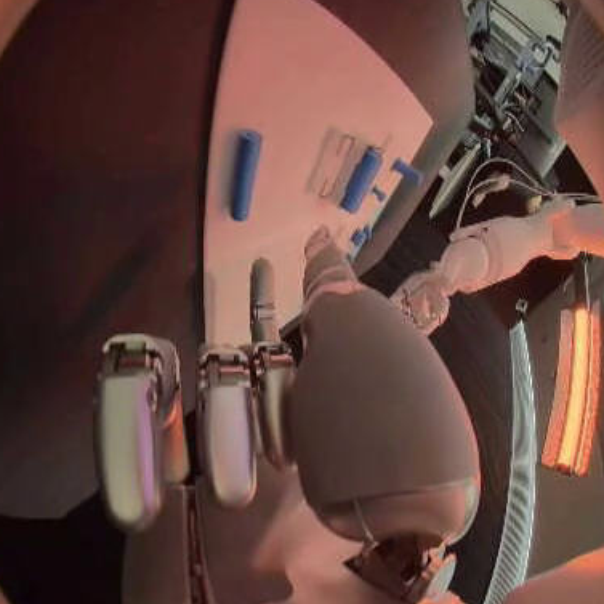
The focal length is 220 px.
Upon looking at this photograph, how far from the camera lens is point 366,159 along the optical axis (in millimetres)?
194

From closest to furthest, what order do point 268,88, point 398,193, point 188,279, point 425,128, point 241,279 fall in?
point 268,88 < point 188,279 < point 241,279 < point 425,128 < point 398,193

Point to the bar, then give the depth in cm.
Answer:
(249, 175), 12.4 cm

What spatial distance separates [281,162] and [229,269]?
0.299 ft

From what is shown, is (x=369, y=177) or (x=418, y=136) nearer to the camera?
(x=369, y=177)

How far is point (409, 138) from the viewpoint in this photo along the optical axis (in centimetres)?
28.1

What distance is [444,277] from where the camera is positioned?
389mm

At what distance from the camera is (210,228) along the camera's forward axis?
0.150 m

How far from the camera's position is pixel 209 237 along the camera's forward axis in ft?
0.504

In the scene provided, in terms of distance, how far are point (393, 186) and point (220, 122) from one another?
360 millimetres

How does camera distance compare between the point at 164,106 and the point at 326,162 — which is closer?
the point at 164,106

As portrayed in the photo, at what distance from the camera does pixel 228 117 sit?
0.104 m

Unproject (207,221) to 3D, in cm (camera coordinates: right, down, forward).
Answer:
(-6.7, -4.7, 14.3)

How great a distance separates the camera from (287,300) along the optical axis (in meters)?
0.356

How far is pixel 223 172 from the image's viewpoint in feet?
0.418

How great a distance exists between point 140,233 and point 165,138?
49 millimetres

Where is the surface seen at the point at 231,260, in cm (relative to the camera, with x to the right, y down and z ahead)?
(-6.4, -3.1, 19.1)

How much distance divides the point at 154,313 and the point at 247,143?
0.424 feet
